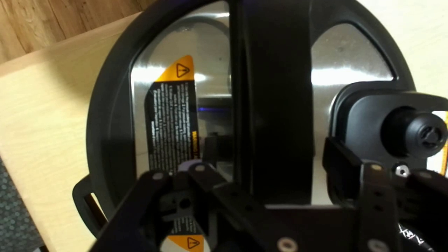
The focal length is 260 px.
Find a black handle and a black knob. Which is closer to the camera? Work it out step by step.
Black handle: at (91, 214), depth ≈ 25.2 cm
Black knob: at (414, 132), depth ≈ 15.0 cm
Depths: 15.0 < 25.2
Closer: black knob
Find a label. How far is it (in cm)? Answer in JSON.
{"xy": [438, 161], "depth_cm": 18.0}
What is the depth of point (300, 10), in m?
0.132
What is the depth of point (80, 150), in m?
0.466
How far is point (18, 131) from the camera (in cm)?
45.9
